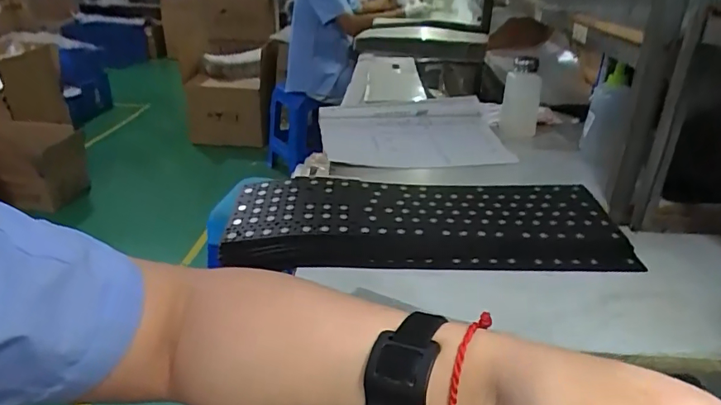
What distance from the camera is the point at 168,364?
1.031 ft

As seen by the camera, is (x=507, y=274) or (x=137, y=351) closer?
(x=137, y=351)

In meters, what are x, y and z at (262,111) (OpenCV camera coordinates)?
(-0.495, -0.461, 2.408)

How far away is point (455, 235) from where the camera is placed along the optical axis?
1.674ft

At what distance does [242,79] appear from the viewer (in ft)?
7.597

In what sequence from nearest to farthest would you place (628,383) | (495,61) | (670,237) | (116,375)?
(628,383), (116,375), (670,237), (495,61)

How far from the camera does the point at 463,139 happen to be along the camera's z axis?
2.942 feet

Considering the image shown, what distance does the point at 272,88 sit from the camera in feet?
7.455

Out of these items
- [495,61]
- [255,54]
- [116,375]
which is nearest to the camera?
[116,375]

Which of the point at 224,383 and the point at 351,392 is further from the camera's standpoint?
the point at 224,383

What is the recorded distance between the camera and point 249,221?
51.8cm

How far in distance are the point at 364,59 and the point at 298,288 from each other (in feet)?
3.324

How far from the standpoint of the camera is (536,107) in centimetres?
91.9

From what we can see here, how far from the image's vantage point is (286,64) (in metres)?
2.005

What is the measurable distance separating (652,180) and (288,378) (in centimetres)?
50.7

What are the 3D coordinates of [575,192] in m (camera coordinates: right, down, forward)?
(0.272, -0.013, 0.604)

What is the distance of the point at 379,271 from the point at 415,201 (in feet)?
0.411

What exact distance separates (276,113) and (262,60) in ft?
0.865

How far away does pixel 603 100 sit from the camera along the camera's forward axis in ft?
2.494

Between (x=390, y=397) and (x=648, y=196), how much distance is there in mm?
477

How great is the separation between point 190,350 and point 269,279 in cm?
6.8

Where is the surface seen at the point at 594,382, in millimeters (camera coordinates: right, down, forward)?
(100, 77, 204)

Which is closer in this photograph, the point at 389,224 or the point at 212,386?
the point at 212,386
